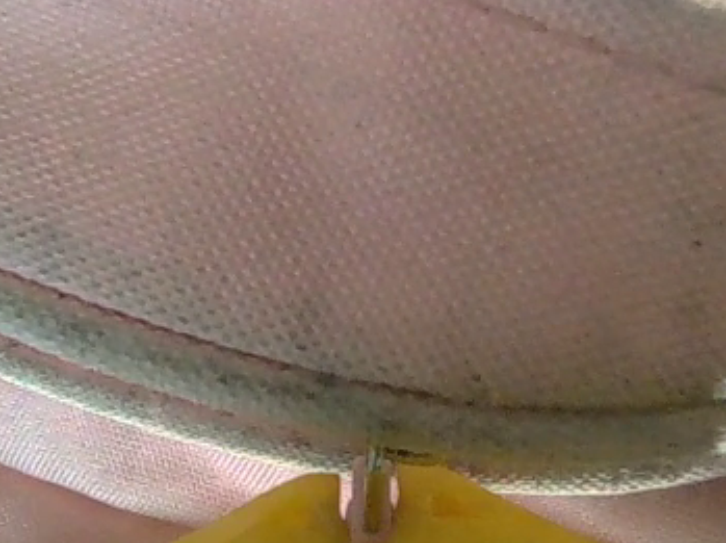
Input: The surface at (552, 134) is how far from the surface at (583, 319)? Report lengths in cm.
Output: I'd say 2.4 cm.
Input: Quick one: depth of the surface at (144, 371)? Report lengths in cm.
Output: That's 11.0 cm.
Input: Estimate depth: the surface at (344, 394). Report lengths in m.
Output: It's roughly 0.109 m from the lens.
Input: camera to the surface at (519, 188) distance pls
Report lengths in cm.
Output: It's about 10.8 cm away.
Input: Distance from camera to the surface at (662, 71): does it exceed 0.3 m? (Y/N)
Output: N.
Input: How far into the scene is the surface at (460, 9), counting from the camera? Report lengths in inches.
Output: The camera is 4.2 in from the surface at (460, 9).
